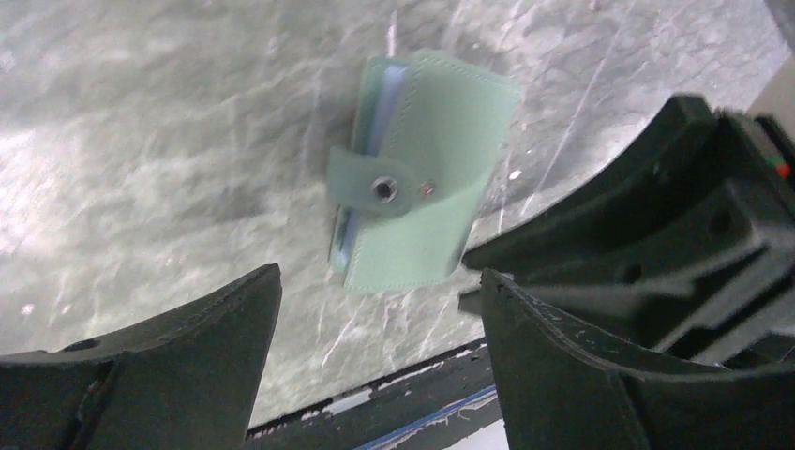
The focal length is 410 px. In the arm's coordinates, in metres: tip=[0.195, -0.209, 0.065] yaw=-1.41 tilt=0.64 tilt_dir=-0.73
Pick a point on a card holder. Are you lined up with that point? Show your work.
Card holder: at (422, 169)
Where the gripper would land, going straight down: (352, 244)
Error right in the image ≈ 0.030 m
Error up in the image ≈ 0.029 m
Image right, in the arm's axes = (cos(yaw), sin(yaw)) = (cos(-1.41), sin(-1.41)) = (0.160, -0.987)
Image up, in the arm's axes = (-sin(yaw), cos(yaw)) = (0.987, 0.160)
Move = error right · image right + error up · image up = 0.030 · (0.160, -0.987) + 0.029 · (0.987, 0.160) = (0.033, -0.025) m
Target = tip + move = (0.195, -0.209) + (0.033, -0.025) = (0.228, -0.234) m
Distance to move = √(0.033² + (-0.025)²) = 0.041 m
Lined up (within 0.02 m)? 0.041 ≥ 0.02, so no
